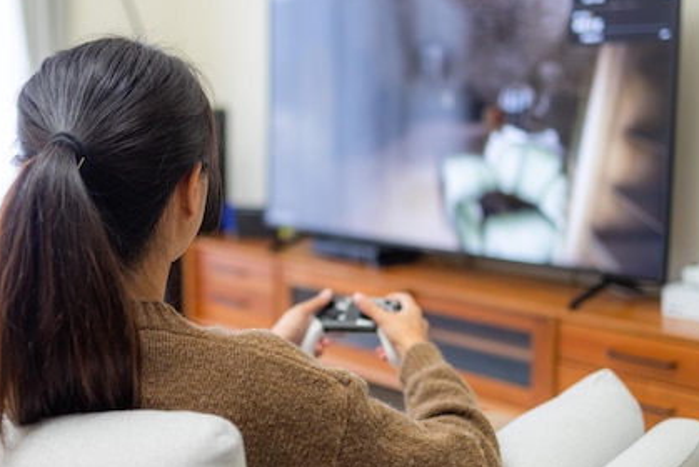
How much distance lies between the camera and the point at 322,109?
3.14m

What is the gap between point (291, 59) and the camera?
3.20 metres

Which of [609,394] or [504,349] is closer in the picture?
[609,394]

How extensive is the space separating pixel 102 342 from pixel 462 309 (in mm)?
1955

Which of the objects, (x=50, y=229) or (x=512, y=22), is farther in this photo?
(x=512, y=22)

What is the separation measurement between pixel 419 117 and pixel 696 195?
846mm

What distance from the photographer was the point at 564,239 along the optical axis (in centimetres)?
264

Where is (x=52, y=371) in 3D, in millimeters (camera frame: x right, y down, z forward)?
(-272, 126, 807)

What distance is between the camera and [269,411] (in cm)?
87

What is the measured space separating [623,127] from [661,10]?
0.32 m

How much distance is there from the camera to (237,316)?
3.35 metres

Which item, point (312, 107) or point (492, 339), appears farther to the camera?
point (312, 107)

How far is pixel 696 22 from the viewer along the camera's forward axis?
2.55 meters

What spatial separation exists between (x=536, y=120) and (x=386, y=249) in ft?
2.28

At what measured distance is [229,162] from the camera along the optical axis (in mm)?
3837

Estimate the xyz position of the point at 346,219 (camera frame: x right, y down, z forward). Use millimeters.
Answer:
(-13, -50, 3148)

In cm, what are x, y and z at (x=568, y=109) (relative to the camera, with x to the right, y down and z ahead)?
(61, -35, 257)

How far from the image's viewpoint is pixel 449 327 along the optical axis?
9.03ft

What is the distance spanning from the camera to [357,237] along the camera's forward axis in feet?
10.2

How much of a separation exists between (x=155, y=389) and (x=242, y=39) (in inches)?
119

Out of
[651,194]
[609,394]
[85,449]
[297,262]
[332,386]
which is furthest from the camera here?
[297,262]

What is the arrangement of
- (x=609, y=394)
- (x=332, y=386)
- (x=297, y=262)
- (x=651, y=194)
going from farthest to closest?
(x=297, y=262), (x=651, y=194), (x=609, y=394), (x=332, y=386)

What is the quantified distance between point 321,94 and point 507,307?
3.42 feet
